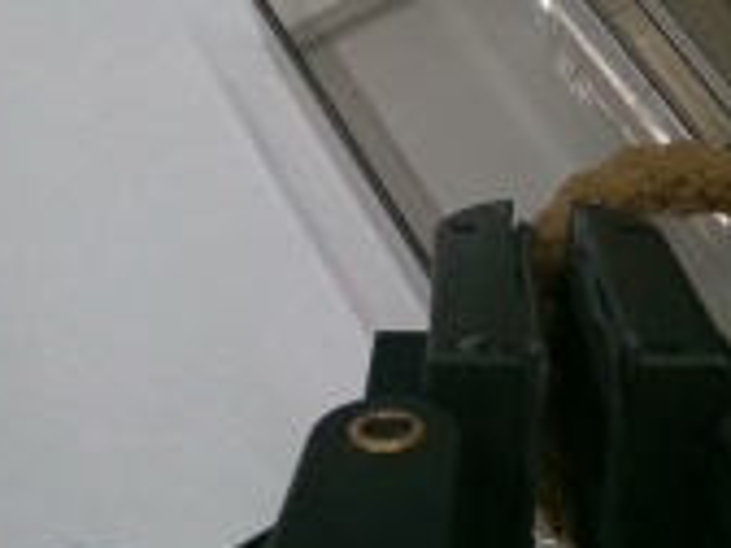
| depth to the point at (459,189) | 7.6in |
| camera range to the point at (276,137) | 7.9in |
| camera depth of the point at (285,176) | 7.8in |
